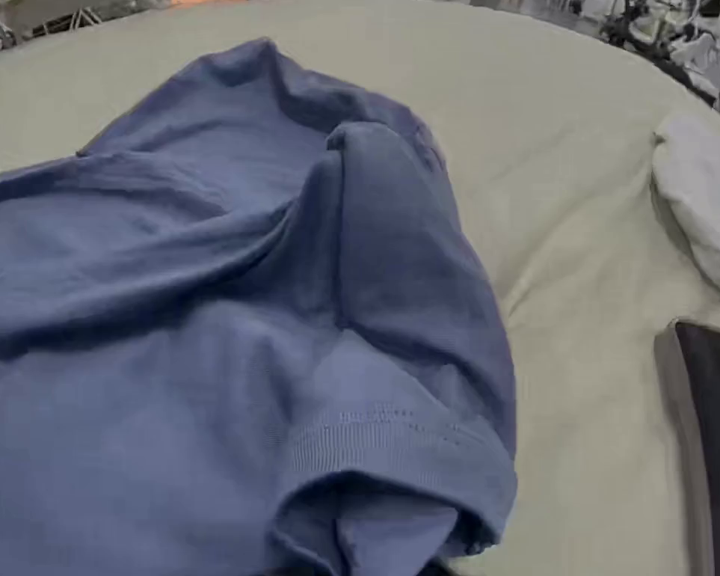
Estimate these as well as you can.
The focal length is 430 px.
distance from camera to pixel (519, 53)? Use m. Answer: ~0.497m
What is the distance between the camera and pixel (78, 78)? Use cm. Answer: ~41.6cm
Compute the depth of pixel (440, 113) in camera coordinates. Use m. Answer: ~0.312m
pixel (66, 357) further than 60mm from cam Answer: yep
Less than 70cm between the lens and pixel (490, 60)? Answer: yep
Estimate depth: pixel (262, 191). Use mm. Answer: ~188mm
